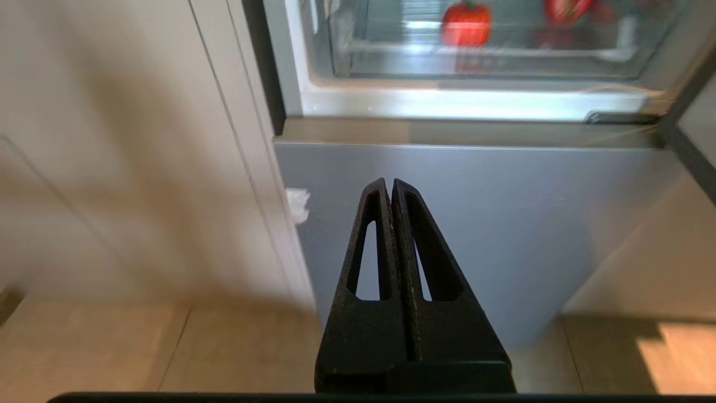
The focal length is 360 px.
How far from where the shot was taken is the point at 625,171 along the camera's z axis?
21.07 inches

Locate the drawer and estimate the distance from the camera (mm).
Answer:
(486, 55), 547 mm

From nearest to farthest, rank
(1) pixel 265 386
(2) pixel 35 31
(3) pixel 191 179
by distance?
(2) pixel 35 31 < (3) pixel 191 179 < (1) pixel 265 386

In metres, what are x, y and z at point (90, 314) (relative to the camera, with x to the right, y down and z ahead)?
(-0.872, 0.381, 1.195)

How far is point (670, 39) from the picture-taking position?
18.86 inches

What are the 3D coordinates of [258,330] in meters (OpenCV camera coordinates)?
(-0.310, 0.415, 1.147)

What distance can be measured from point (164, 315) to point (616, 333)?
1.415 m

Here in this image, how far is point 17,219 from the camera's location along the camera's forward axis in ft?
2.900

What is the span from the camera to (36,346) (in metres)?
1.129

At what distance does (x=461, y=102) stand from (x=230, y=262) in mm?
718

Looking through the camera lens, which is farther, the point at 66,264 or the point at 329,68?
the point at 66,264

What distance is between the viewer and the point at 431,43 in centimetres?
55.4

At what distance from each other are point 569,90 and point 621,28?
114mm

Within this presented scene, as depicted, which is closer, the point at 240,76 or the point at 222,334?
the point at 240,76

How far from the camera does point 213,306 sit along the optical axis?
1.184m

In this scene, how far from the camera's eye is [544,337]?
1088 millimetres

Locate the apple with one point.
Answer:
(466,25)

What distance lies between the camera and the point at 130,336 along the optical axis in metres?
1.145

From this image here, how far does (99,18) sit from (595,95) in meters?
0.706
